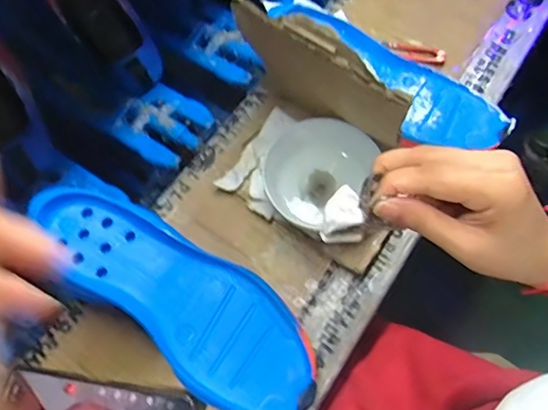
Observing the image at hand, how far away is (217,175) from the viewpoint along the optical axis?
51.9 centimetres

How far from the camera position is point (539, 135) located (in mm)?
960

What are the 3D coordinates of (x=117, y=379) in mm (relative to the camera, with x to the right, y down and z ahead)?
(-136, 152, 452)

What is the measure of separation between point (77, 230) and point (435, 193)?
288 millimetres

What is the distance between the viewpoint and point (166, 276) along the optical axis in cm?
42.5

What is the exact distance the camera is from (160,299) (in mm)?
417

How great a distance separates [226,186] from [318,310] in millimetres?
150

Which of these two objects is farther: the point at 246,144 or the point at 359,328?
the point at 246,144

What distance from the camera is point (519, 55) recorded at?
0.59 meters

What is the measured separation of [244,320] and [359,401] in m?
0.15

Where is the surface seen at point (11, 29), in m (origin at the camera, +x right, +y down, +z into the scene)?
(-0.331, -0.221, 0.630)

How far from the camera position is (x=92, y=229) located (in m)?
0.42

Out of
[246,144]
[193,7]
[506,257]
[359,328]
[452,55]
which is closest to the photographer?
[506,257]

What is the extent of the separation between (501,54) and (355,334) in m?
0.38

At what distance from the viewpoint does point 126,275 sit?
41.7cm

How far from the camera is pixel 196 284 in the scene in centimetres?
43.0

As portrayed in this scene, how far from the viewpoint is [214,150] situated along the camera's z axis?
20.91 inches

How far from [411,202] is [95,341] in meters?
0.32

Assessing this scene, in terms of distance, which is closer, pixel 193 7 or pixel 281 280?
pixel 281 280

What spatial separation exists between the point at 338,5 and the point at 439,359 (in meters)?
0.42

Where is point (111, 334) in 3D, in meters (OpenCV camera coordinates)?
(-0.148, 0.118, 0.468)

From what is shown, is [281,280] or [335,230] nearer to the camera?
[335,230]

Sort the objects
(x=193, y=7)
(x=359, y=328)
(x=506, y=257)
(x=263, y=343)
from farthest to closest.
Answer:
1. (x=193, y=7)
2. (x=359, y=328)
3. (x=263, y=343)
4. (x=506, y=257)
